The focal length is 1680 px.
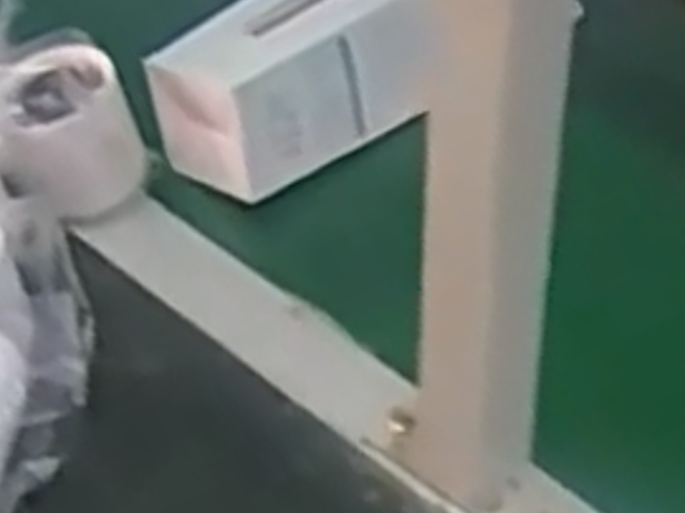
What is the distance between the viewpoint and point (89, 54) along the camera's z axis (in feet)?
2.461

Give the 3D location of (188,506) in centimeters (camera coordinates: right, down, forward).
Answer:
(-5.9, 9.5, 63.7)

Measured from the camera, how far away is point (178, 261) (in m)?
0.740

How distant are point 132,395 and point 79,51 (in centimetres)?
17.0

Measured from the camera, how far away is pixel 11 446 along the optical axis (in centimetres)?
60.7

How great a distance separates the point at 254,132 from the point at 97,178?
0.073 m

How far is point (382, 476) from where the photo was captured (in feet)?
2.066

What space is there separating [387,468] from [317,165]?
0.201 metres

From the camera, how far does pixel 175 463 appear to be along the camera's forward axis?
2.126ft

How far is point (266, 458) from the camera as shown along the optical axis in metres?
0.643

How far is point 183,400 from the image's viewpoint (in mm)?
665

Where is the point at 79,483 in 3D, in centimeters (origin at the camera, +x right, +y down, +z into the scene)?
(-10.2, 8.8, 64.8)

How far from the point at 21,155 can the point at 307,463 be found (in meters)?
0.198

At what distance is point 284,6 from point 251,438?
9.64 inches

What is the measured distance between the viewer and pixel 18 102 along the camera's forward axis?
2.406 ft

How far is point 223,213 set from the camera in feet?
2.725

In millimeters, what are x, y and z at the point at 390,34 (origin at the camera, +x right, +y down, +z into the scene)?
(22, -103, 785)
